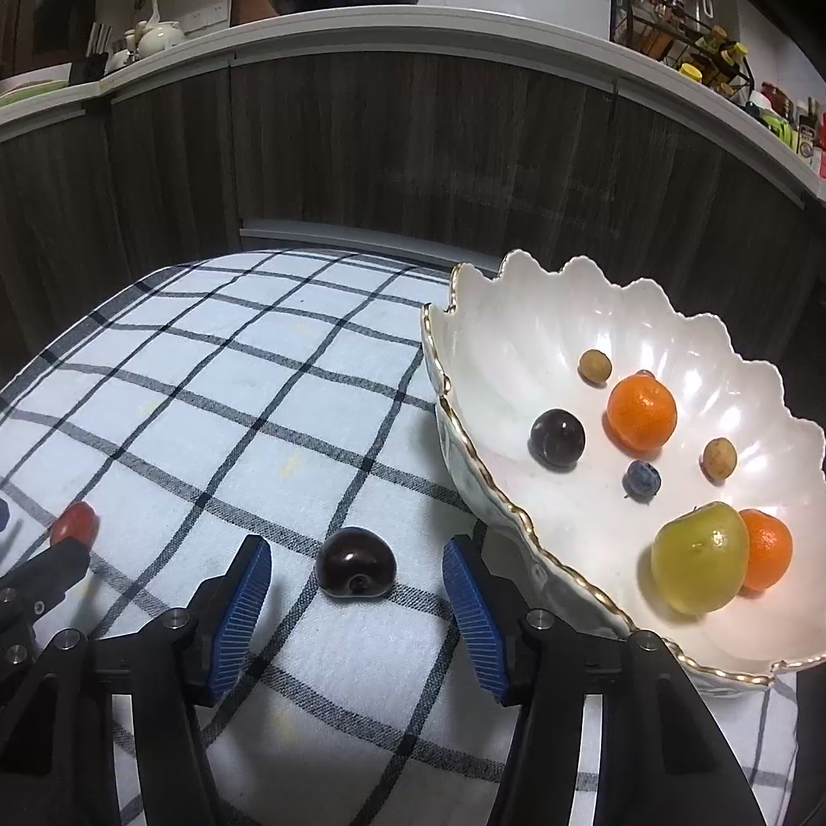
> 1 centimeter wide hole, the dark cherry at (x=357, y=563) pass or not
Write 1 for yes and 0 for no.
0
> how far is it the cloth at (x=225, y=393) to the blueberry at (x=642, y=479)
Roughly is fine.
Around 23 centimeters, point to point.
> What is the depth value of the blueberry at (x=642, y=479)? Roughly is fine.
I'd estimate 16 centimeters.
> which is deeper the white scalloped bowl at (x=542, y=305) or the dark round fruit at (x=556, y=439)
The white scalloped bowl is further away.
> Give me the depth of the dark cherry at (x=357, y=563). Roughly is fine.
About 13 centimeters from the camera.
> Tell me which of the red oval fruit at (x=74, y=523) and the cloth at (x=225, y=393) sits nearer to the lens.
The red oval fruit, I think.
